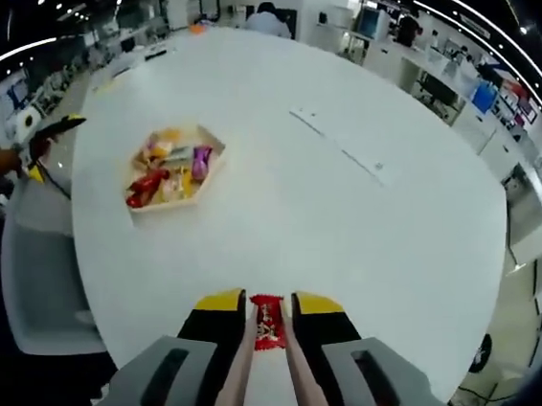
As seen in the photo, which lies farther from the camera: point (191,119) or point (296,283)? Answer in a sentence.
Of point (191,119) and point (296,283), the one farther from the camera is point (191,119).
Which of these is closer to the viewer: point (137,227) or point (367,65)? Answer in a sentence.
Comparing point (137,227) and point (367,65), the smaller distance from the camera belongs to point (137,227).
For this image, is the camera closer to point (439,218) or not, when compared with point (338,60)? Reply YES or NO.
YES
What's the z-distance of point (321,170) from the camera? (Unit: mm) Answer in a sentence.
Looking through the camera, point (321,170) is about 369 mm away.
